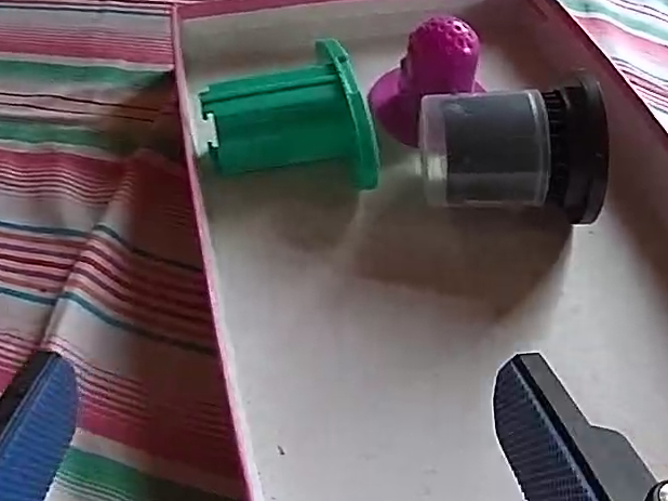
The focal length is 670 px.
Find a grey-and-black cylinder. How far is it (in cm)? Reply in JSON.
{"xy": [517, 149], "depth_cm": 22.0}
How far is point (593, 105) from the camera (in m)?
0.211
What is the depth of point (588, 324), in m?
0.212
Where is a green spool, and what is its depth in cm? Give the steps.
Pixel: (290, 128)
Edges: (213, 163), (366, 107)
Span in pixels = √((366 - 213)² + (163 - 107)²) = 163 px
True span ≈ 6.0 cm
Depth = focal length × true span / span in pixels = 670 × 6.0 / 163 = 24.7 cm
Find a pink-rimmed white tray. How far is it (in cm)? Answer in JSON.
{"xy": [398, 463], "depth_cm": 18.2}
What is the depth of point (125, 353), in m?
0.208
